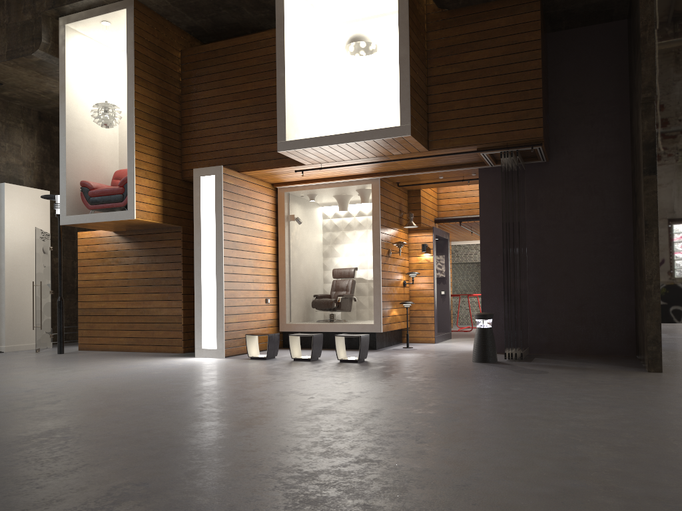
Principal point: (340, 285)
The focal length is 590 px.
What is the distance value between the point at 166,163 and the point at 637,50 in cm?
720

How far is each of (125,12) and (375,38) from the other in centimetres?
416

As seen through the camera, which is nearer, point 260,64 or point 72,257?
point 260,64

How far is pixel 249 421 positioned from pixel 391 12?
7744mm

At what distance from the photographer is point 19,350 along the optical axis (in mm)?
11354

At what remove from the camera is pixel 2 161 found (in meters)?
12.0

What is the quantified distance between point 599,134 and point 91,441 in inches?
326

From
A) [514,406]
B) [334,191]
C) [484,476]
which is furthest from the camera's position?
[334,191]

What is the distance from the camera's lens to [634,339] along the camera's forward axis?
8797 mm

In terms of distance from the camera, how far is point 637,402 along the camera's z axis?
5.06m

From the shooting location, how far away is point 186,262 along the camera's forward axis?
411 inches

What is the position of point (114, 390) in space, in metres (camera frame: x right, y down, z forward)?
(-2.35, 1.10, 6.14)

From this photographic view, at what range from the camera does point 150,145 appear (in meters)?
9.65

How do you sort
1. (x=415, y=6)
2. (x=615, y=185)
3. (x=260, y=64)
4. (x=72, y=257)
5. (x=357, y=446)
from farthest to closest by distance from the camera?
1. (x=72, y=257)
2. (x=260, y=64)
3. (x=615, y=185)
4. (x=415, y=6)
5. (x=357, y=446)

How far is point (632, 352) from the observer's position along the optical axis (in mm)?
8808

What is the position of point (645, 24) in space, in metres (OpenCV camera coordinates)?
(3.53, -3.03, 6.85)

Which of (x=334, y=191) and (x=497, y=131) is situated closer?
(x=497, y=131)

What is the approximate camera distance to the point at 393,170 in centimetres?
994

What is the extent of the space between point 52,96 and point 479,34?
854cm

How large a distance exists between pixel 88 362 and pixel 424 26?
23.3 ft

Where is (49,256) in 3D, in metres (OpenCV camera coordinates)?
(-5.86, -0.57, 11.85)

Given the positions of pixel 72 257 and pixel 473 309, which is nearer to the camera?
pixel 72 257

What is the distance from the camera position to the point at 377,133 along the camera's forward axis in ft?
26.1
